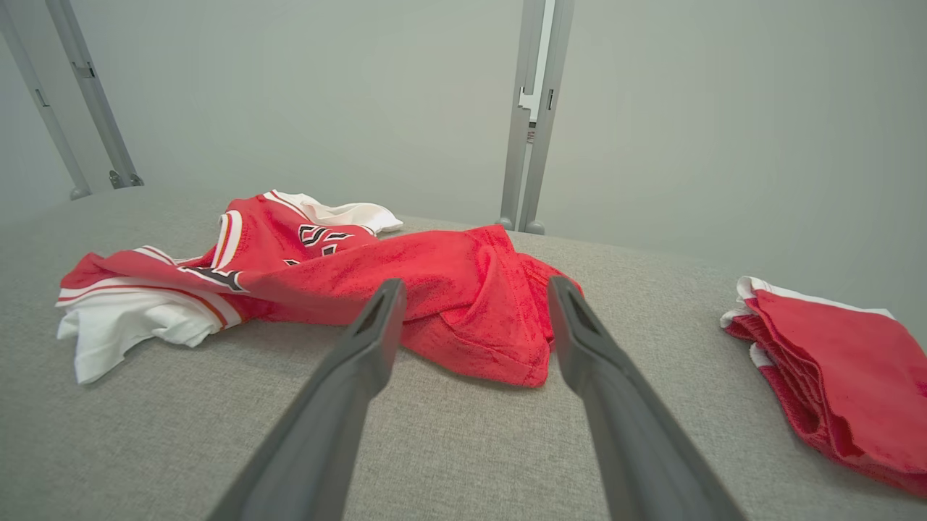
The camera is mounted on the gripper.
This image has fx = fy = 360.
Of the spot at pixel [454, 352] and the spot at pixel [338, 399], the spot at pixel [338, 399] is higher.
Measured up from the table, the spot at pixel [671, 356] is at 0 cm.
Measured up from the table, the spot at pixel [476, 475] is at 0 cm.
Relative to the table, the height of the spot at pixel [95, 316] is 4 cm.
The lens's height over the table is 20 cm.
